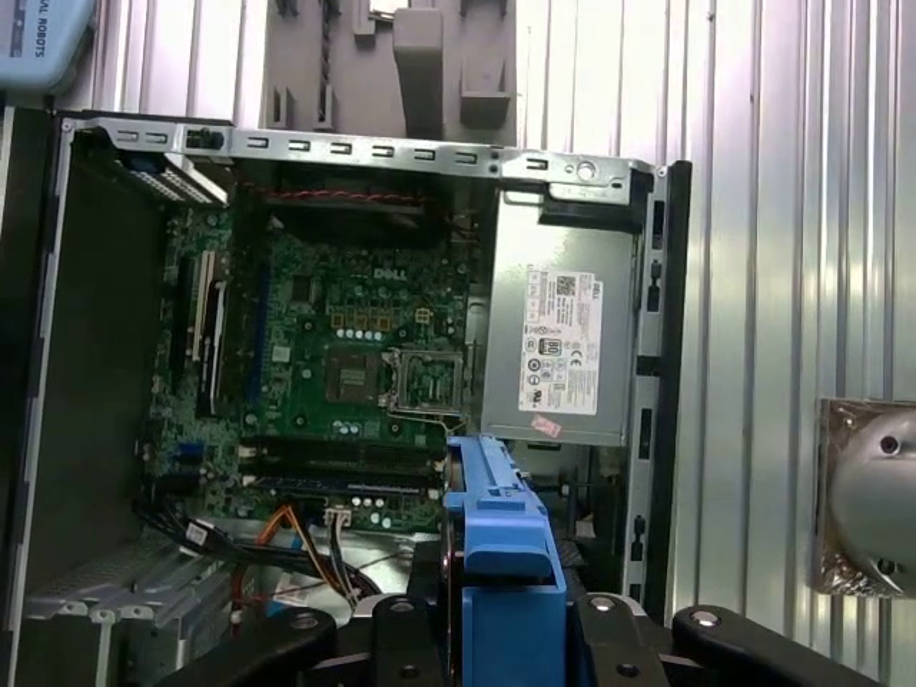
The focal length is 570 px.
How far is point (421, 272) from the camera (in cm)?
45.1
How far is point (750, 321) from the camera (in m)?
0.476
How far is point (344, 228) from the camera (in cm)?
35.4
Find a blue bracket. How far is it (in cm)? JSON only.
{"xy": [513, 616], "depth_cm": 11.5}
